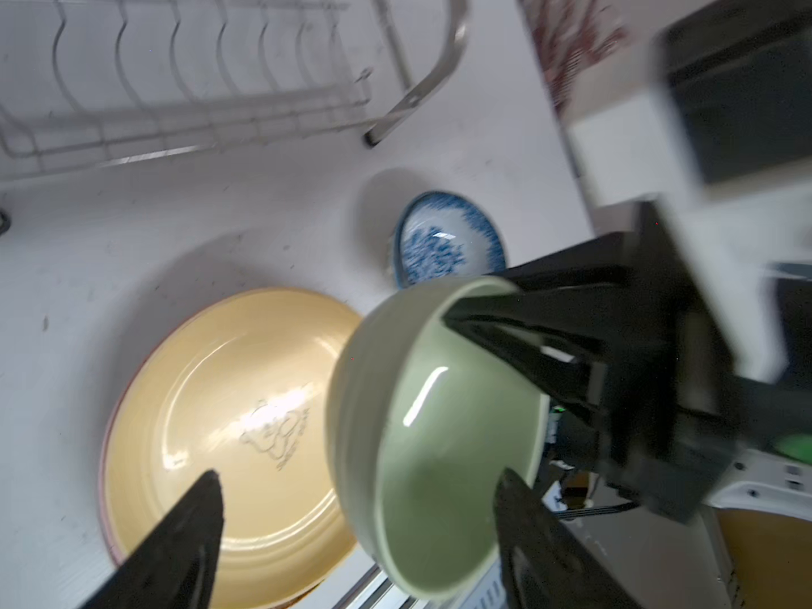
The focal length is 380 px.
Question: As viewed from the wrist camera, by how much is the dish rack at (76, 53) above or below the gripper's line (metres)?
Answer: 0.093 metres up

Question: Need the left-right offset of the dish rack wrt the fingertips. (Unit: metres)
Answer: 0.197 metres left

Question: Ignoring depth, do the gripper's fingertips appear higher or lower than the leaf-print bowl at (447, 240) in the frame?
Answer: lower

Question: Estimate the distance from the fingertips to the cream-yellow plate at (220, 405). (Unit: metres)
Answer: 0.195 metres

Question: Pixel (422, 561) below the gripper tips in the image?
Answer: yes

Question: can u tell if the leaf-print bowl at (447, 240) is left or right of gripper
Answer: right

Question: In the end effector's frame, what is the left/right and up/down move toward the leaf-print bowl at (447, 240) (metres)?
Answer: 0.098 metres right; 0.066 metres down

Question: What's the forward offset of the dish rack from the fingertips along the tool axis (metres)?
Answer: 0.251 metres

